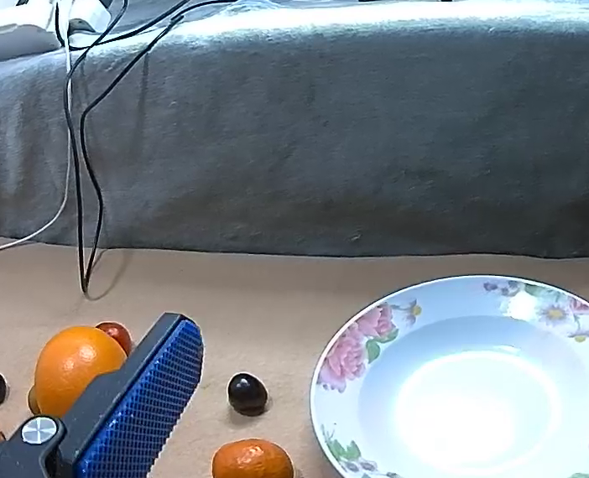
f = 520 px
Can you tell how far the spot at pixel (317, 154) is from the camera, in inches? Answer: Approx. 14.9 in
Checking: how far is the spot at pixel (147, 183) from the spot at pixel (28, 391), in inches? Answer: Approx. 8.0 in
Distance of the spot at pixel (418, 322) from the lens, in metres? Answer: Approx. 0.319 m
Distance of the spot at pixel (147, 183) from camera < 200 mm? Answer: No
